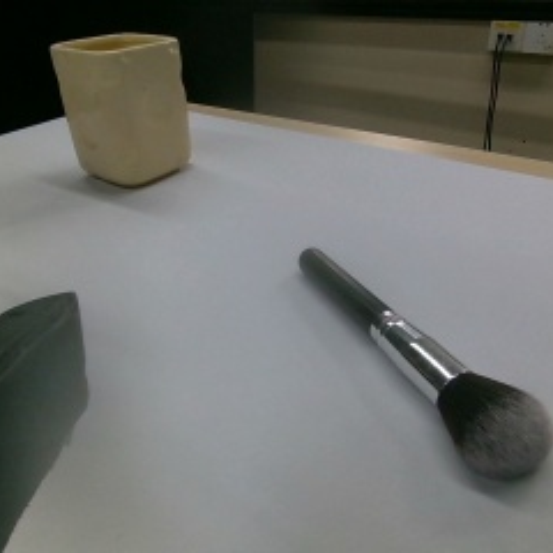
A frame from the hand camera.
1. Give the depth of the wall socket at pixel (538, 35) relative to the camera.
approx. 124.0 cm
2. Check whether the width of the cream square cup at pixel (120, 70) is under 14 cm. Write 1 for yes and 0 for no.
1
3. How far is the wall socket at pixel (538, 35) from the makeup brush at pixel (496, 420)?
approx. 137.6 cm
